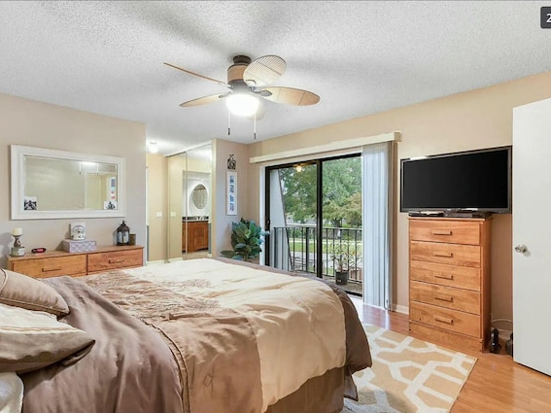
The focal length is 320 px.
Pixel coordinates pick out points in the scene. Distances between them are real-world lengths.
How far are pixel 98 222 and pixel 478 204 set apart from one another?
4194mm

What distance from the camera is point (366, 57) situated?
7.99ft

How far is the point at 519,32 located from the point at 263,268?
7.95ft

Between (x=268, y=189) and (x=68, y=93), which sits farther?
(x=268, y=189)

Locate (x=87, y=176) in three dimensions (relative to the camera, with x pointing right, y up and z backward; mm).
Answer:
(-2241, 361, -3923)

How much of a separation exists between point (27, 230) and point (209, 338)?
3260mm

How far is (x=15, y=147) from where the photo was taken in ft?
11.2

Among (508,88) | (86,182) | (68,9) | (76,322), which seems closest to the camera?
(76,322)

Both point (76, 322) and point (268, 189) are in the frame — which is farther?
point (268, 189)

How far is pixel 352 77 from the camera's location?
2808 mm

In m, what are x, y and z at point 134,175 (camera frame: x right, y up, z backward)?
(-1.85, 0.41, -4.29)

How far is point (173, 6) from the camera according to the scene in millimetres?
1898

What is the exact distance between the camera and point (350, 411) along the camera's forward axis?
75.5 inches

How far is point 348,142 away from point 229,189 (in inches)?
88.6

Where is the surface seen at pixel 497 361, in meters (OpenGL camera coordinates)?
(1.78, -1.25, -2.48)

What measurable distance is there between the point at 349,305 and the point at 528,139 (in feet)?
6.47

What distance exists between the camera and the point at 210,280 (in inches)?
84.9

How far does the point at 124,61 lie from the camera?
2.58 metres

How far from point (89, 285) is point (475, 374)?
2798mm

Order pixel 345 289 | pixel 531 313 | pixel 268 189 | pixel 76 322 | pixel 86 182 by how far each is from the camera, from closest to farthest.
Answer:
pixel 76 322, pixel 531 313, pixel 86 182, pixel 345 289, pixel 268 189

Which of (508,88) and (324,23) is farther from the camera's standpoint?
(508,88)

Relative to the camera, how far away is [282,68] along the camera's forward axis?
2045 millimetres

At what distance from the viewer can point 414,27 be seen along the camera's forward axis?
203 cm
